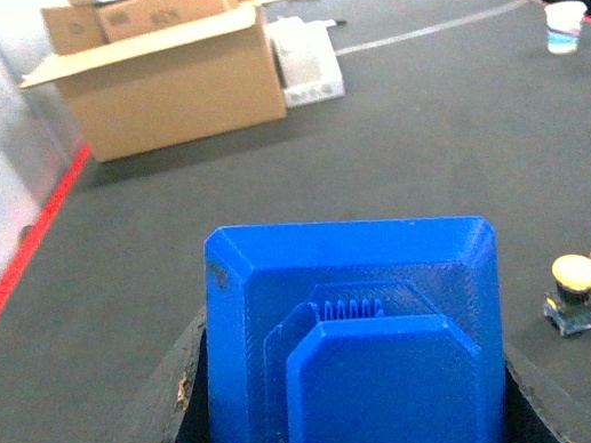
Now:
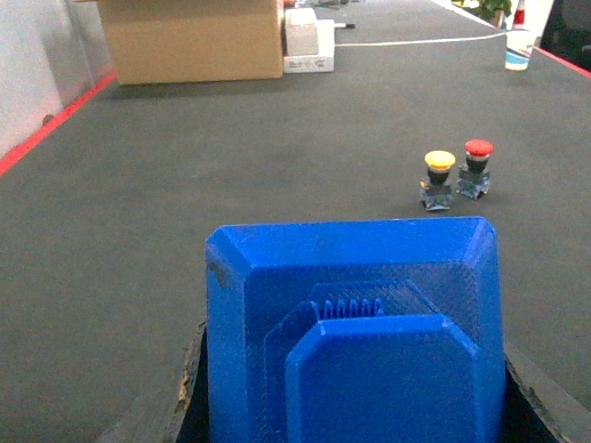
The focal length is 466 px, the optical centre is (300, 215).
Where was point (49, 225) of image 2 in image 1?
[52, 438]
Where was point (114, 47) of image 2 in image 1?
[84, 122]
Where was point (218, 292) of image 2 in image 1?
on the gripper
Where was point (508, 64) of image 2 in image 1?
[551, 46]
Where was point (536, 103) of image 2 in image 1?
out of view
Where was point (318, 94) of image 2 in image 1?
[337, 134]
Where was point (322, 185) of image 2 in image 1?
hidden
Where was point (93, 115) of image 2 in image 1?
[77, 217]
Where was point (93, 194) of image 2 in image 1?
[99, 364]
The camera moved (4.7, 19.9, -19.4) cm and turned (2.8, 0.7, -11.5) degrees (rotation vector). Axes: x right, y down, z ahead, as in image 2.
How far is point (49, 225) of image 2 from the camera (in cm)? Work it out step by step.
Match in image 1: (52, 438)
Lens distortion: small
Corrected for the turn = (52, 438) rotated by (-2.8, -0.7, 11.5) degrees = (-4, 411)
Disparity in y = 411 - 225 = 186 px
Pixels from centre = 411 - 215 = 196 px
Depth = (focal length * move down - pixels from centre * move ahead) / disparity = (466 * 19.9 - 196 * (-19.4)) / 186 = (9273.4 - (-3802.4)) / 186 = 13075.8 / 186 = 70.3 cm
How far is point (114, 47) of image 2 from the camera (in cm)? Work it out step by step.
Match in image 1: (84, 122)
Lens distortion: small
Corrected for the turn = (84, 122) rotated by (-2.8, -0.7, 11.5) degrees = (100, 104)
Disparity in y = 104 - 47 = 57 px
Pixels from centre = 104 - 215 = -111 px
Depth = (focal length * move down - pixels from centre * move ahead) / disparity = (466 * 19.9 - (-111) * (-19.4)) / 57 = (9273.4 - 2153.4) / 57 = 7120 / 57 = 124.9 cm
